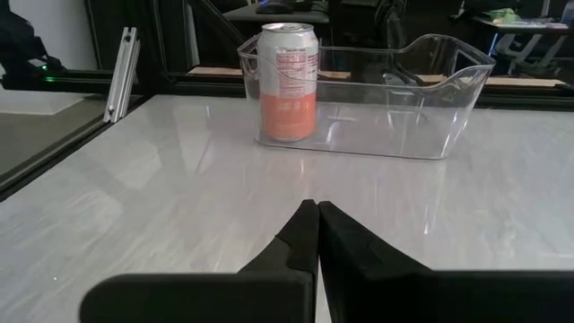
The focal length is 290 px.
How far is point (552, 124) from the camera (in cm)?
40.1
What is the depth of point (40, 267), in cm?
20.0
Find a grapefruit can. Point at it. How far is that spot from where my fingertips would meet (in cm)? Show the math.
Where the fingertips would meet: pixel (321, 211), depth ~ 10.9 cm
Grapefruit can: pixel (288, 44), depth ~ 27.6 cm
Ahead = object depth - fingertip depth = 27.6 - 10.9 = 16.7 cm
Right of the fingertips ~ -1.5 cm
Down from the fingertips ~ -13.0 cm
Distance = sqrt(ahead**2 + right**2 + down**2) = sqrt(16.7**2 + (-1.5)**2 + (-13.0)**2) = 21.2 cm
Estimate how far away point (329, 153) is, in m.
0.33
